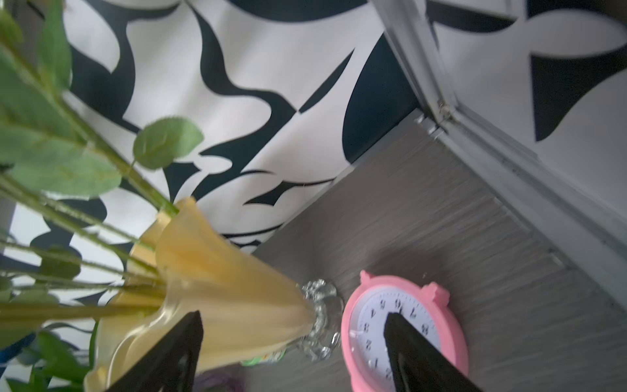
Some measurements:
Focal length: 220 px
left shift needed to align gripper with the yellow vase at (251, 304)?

yep

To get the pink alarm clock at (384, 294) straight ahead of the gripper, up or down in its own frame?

down

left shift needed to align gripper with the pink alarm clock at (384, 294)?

nope

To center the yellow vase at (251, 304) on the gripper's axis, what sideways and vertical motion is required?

0.044m to the left, 0.071m down

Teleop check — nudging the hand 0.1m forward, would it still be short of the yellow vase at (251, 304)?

nope

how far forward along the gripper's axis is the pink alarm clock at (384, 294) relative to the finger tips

0.101m

